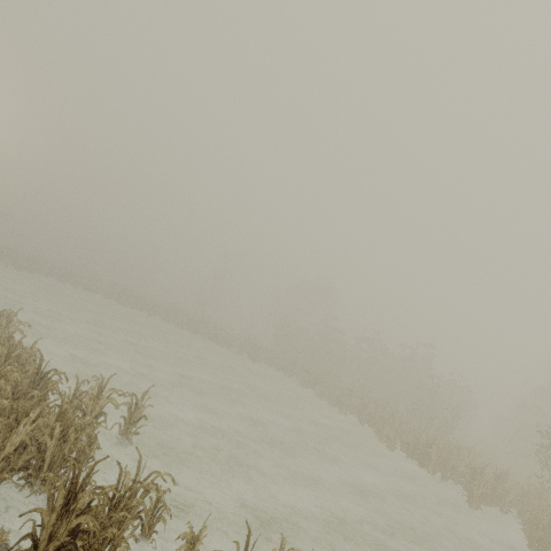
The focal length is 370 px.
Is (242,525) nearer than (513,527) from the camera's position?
Yes

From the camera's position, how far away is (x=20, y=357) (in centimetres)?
912

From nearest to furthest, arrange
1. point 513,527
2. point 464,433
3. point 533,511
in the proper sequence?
point 533,511, point 513,527, point 464,433

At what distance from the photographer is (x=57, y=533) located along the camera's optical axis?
14.6ft

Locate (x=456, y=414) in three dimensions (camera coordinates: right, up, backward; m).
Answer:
(13.26, -10.35, -25.87)

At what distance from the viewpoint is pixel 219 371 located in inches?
1032

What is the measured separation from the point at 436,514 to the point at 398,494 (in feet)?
4.64

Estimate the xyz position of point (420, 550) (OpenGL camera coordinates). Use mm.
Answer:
(4020, -7642, -9641)

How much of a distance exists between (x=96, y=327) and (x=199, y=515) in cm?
2045

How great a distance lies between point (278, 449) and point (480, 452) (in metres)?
22.0

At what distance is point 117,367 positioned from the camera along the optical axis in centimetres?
1748

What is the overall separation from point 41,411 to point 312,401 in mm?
22951

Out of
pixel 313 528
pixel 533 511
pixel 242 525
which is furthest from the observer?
pixel 533 511

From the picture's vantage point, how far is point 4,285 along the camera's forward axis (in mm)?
27461

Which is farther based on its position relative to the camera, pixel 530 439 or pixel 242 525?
pixel 530 439

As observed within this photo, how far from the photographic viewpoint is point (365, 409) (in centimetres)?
2267

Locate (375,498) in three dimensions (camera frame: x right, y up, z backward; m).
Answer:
(3.50, -7.80, -12.25)

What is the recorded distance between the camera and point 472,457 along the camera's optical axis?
1811cm

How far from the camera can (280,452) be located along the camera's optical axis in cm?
1360

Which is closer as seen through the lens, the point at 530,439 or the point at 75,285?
the point at 530,439
